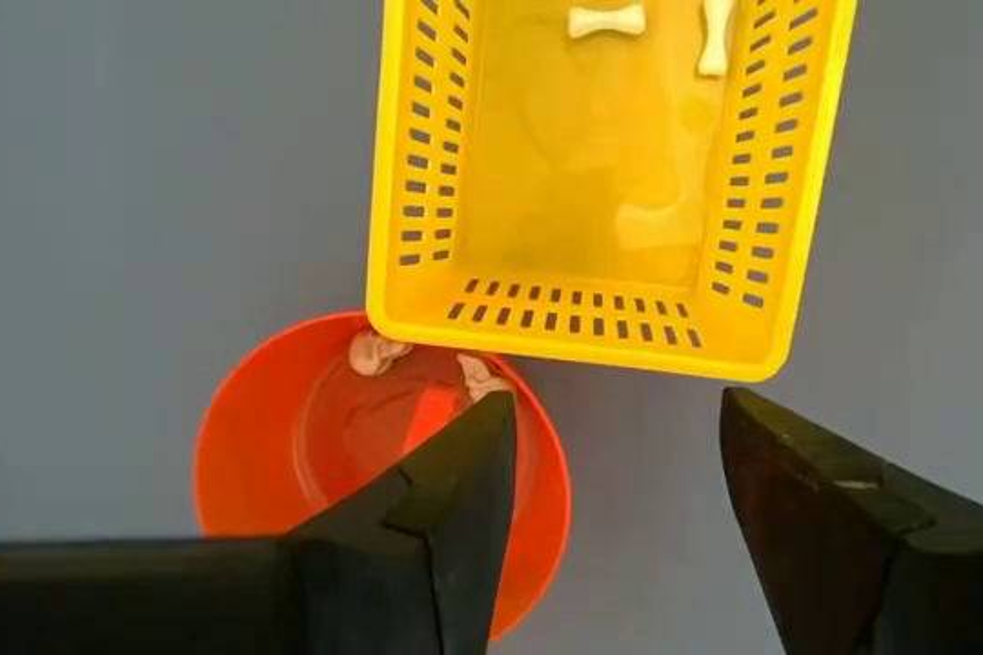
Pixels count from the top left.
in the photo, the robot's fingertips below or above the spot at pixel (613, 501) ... above
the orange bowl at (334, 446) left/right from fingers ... 10 centimetres left
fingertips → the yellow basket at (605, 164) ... 12 centimetres
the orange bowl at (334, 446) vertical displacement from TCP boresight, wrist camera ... 7 centimetres down
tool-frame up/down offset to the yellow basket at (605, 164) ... 4 centimetres up
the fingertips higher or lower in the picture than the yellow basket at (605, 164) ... lower
